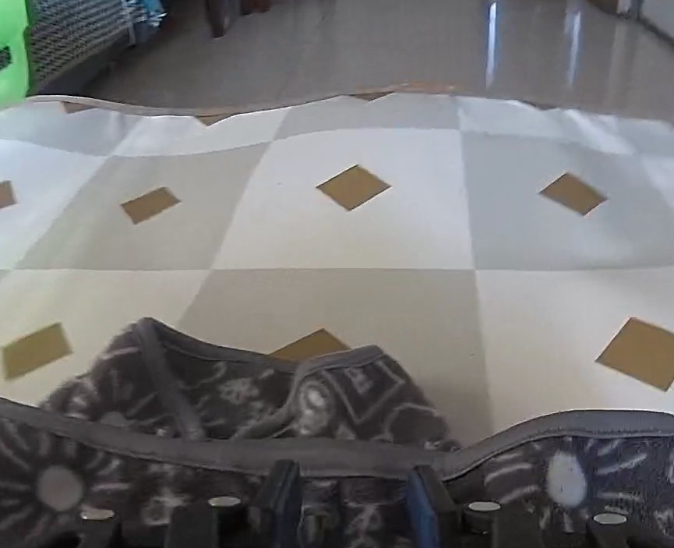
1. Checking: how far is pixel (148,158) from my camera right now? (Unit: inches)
21.0 in
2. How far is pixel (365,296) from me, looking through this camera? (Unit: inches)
13.2 in
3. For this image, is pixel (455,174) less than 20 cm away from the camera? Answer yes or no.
no
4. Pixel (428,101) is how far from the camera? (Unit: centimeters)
54.2 cm
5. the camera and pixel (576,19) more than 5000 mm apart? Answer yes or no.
no
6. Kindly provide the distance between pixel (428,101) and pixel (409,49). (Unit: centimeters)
124.2 cm
